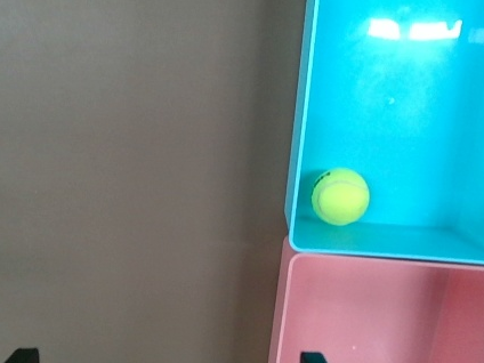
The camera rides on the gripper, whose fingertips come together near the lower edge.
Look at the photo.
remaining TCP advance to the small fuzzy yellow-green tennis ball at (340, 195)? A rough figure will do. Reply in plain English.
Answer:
Moving straight along its axis, the tool tip reaches the level of the small fuzzy yellow-green tennis ball at (340, 195) after 0.34 m.
